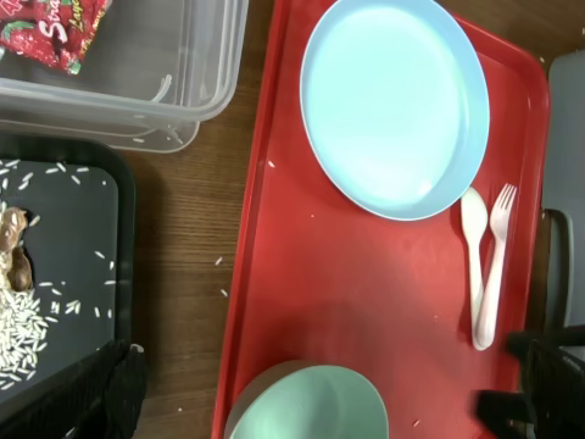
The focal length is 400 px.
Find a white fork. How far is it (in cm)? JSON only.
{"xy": [502, 206], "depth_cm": 38.8}
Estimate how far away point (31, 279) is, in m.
0.223
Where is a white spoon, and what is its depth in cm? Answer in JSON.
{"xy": [473, 206], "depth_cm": 36.9}
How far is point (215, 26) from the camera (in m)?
0.254
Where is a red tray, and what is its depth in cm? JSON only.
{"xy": [351, 292], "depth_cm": 32.1}
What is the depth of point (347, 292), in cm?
31.9
